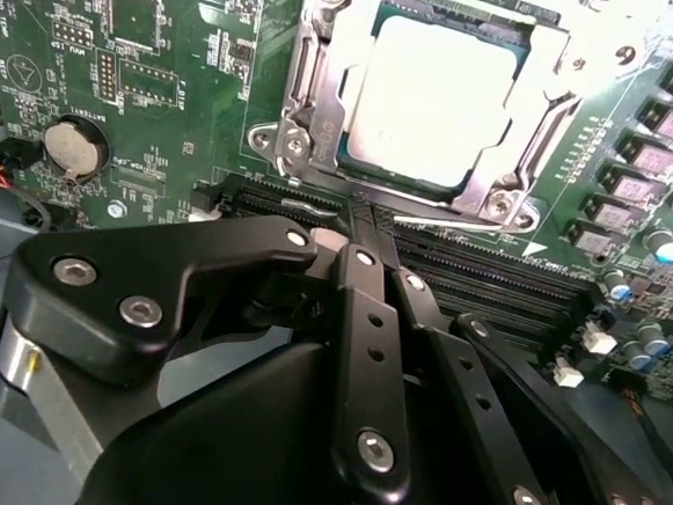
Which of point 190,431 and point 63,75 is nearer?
point 190,431

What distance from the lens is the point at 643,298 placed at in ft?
0.56

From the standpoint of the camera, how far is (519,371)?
0.348 feet

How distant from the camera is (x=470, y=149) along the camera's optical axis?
0.14 m

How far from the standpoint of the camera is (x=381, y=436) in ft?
0.21

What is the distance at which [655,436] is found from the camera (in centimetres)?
17.3

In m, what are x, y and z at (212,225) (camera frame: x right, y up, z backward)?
(-0.027, 0.006, -0.099)

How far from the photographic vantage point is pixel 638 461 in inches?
6.70

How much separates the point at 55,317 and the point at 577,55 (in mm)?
136

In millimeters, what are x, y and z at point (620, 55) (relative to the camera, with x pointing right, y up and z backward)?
(77, 54, -126)

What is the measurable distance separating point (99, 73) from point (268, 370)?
0.13 metres

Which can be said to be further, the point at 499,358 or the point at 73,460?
the point at 499,358

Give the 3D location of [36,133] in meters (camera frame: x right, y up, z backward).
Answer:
(-0.111, 0.044, -0.167)

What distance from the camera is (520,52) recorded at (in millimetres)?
124

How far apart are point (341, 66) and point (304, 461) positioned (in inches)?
4.24

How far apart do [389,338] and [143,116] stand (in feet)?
0.40

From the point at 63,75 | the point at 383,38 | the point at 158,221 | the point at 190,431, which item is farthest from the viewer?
the point at 158,221

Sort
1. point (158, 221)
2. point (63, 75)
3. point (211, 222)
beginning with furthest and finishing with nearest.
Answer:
point (158, 221)
point (63, 75)
point (211, 222)

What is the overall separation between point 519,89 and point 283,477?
118 mm

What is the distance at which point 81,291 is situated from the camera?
0.223ft

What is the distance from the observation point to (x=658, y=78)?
0.424ft

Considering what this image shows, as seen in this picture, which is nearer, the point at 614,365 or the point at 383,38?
the point at 383,38

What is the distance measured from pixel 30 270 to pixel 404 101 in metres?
0.10
